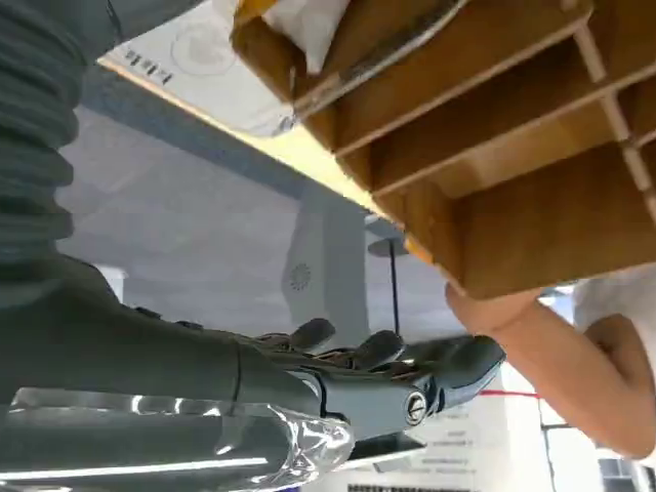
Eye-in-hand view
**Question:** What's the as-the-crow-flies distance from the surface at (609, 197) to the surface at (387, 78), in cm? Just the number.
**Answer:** 11.5

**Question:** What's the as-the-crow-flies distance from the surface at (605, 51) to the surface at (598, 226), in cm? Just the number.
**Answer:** 8.3

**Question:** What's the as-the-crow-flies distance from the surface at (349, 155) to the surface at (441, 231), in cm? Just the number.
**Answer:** 7.2

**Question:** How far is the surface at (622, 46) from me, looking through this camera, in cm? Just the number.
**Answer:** 13.5

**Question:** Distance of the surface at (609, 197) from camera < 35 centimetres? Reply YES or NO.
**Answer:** YES

